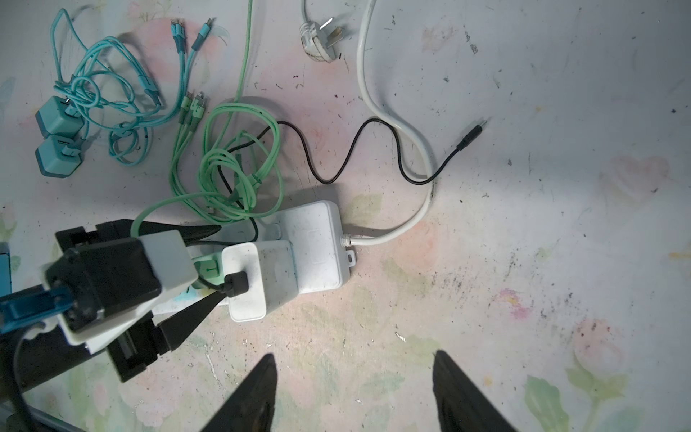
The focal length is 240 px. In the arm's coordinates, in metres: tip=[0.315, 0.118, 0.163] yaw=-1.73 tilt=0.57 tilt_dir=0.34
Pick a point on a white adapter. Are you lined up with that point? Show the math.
White adapter: pixel (258, 280)
Spot straight below the gripper: (393, 285)
Error right in the image ≈ -0.091 m
Error up in the image ≈ 0.015 m
Image right, in the arm's axes = (cos(yaw), sin(yaw)) = (cos(-1.73), sin(-1.73)) = (-0.159, -0.987)
Image up, in the arm's axes = (-sin(yaw), cos(yaw)) = (0.987, -0.159)
Move = error right × image right + error up × image up = -0.091 × (-0.159, -0.987) + 0.015 × (0.987, -0.159) = (0.029, 0.087) m
Goal = tip + move = (0.315, 0.118) + (0.029, 0.087) = (0.344, 0.205) m
Distance to move = √(0.029² + 0.087²) = 0.092 m
Lined up (within 0.02 m)? 0.092 ≥ 0.02, so no
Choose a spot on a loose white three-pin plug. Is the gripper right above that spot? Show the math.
Loose white three-pin plug: pixel (318, 40)
Spot straight below the gripper: (393, 285)
Error right in the image ≈ -0.066 m
Error up in the image ≈ 0.220 m
Image right, in the arm's axes = (cos(yaw), sin(yaw)) = (cos(-1.73), sin(-1.73)) = (-0.159, -0.987)
Image up, in the arm's axes = (-sin(yaw), cos(yaw)) = (0.987, -0.159)
Move = error right × image right + error up × image up = -0.066 × (-0.159, -0.987) + 0.220 × (0.987, -0.159) = (0.228, 0.030) m
Goal = tip + move = (0.315, 0.118) + (0.228, 0.030) = (0.543, 0.148) m
Distance to move = √(0.228² + 0.030²) = 0.230 m
Lined up (within 0.02 m)? 0.230 ≥ 0.02, so no
